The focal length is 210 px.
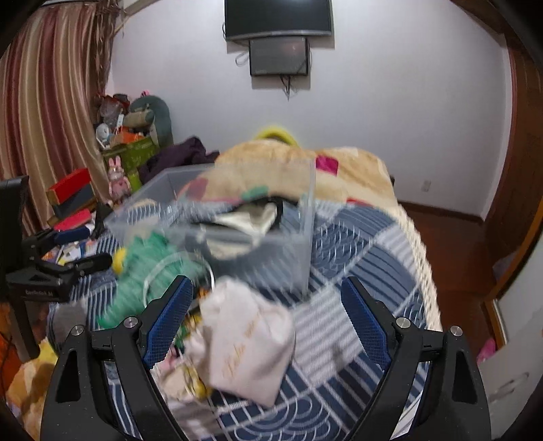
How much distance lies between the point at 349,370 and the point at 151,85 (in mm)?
2116

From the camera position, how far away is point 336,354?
0.459ft

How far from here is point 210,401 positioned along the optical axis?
11.7 cm

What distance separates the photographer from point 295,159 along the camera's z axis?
0.733m

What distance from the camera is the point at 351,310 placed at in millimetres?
93

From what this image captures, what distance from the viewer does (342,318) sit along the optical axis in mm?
166

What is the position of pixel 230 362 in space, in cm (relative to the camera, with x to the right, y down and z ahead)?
(-2.3, 9.1, 11.6)

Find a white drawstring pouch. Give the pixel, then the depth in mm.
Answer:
(244, 343), 125 mm

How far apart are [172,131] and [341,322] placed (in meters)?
1.924

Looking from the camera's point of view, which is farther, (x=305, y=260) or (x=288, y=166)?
(x=288, y=166)

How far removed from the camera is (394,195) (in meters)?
0.641

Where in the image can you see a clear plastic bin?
(299, 237)

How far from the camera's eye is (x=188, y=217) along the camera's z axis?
289 mm

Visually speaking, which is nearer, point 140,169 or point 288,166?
point 288,166

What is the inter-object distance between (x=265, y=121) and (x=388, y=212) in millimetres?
1374

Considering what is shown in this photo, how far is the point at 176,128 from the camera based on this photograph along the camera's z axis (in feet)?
5.197

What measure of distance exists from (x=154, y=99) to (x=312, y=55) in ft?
4.262

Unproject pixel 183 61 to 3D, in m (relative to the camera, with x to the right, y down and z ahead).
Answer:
(-0.657, -1.313, 1.206)

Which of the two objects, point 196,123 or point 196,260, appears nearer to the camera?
point 196,260
